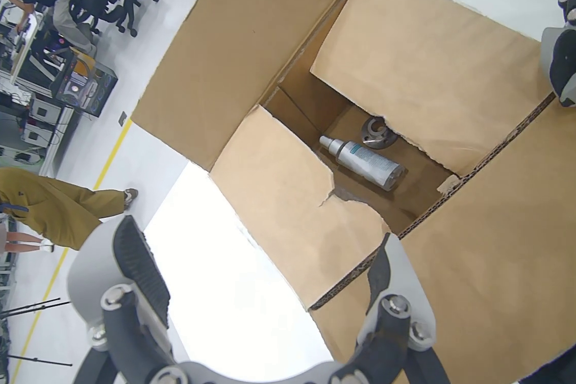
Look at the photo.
### Suppose you stand behind the camera facing the same way. Which shoulder, left or right, is the white bottle near x=377, y=169 closer to?
right

### If the arm reached for the image centre instead of the white bottle near x=377, y=169, which way would it need to shift to reach the white bottle near x=377, y=169, right or left?
right

